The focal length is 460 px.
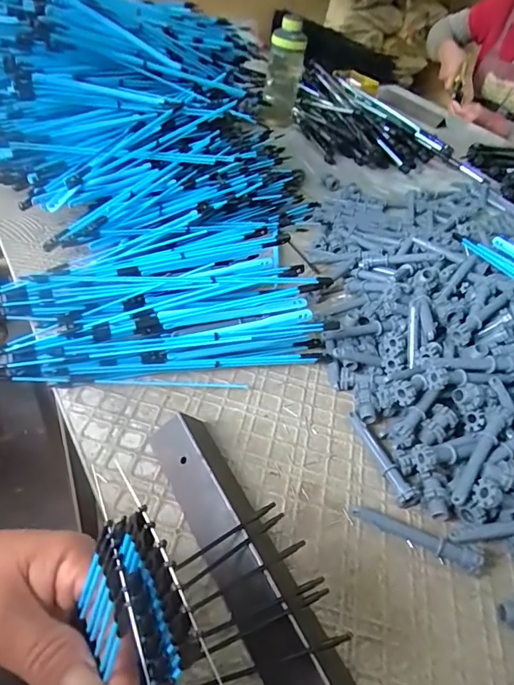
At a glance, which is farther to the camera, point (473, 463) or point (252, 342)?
point (252, 342)

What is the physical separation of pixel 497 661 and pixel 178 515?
0.234 meters

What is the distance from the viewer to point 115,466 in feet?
1.167

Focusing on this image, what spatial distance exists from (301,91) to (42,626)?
1.029 metres

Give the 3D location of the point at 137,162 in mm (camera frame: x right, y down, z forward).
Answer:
(-142, -213, 544)

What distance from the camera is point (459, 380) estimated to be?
41.1 cm

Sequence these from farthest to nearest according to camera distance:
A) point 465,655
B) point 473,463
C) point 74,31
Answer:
point 74,31 → point 473,463 → point 465,655

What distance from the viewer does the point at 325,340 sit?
482 millimetres

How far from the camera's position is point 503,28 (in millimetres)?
1293

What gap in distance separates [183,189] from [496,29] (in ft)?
4.208

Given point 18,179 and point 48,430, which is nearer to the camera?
point 18,179

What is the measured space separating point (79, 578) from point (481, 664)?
0.266 metres

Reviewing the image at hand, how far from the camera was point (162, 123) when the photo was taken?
571 millimetres

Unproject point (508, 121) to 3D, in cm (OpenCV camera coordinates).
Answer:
(72.4, -63.7, 132.0)

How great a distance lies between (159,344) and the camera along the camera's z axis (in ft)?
1.355

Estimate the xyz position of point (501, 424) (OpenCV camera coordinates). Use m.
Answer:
(0.208, 0.070, 0.390)

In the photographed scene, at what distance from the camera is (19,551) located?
0.691ft

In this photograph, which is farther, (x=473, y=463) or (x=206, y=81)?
(x=206, y=81)

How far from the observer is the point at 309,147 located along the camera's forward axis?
0.942m

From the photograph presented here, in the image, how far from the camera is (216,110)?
58.0 cm

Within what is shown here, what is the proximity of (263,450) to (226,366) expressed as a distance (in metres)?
0.094

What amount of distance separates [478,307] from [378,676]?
33.7 cm

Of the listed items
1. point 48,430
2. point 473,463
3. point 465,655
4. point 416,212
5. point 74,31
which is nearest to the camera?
point 465,655
